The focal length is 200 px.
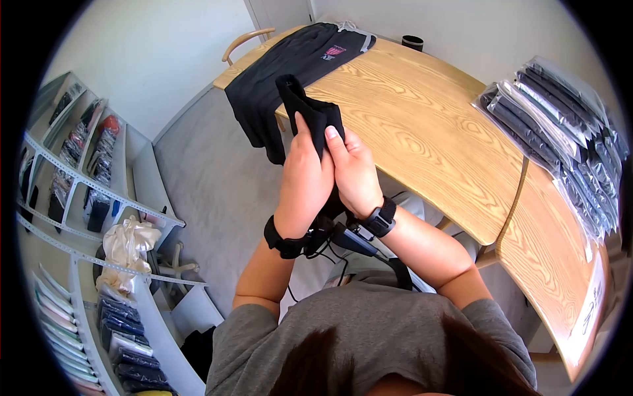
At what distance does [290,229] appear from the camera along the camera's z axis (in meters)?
0.258

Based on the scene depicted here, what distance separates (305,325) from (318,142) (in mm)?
229

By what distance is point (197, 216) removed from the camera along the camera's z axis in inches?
50.67

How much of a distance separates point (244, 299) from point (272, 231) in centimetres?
13.5

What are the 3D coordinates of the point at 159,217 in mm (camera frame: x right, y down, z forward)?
(-1113, 79, 1006)

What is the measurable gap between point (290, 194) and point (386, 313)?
0.196 meters

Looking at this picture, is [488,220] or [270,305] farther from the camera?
[488,220]

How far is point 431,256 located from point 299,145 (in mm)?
237

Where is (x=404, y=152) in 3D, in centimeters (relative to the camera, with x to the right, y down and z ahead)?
(17.5, -12.2, 43.0)

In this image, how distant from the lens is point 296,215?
0.839 feet

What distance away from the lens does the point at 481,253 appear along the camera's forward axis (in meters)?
0.566

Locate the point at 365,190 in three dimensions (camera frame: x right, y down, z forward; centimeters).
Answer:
(4.8, -1.9, 24.9)

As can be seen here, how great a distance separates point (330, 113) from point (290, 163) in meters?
0.081

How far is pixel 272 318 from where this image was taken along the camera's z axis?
27.3 cm

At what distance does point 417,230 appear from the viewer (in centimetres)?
25.7

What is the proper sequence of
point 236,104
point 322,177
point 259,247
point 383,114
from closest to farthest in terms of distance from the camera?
point 322,177
point 259,247
point 383,114
point 236,104

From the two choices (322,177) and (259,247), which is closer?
(322,177)

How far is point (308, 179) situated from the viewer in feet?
0.811

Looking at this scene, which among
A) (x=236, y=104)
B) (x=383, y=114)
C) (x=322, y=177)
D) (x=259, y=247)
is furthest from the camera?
(x=236, y=104)

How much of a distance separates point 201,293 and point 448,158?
1.318 metres

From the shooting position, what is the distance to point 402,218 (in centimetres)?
25.8

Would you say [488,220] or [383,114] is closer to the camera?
[488,220]

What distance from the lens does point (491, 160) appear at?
0.385 meters
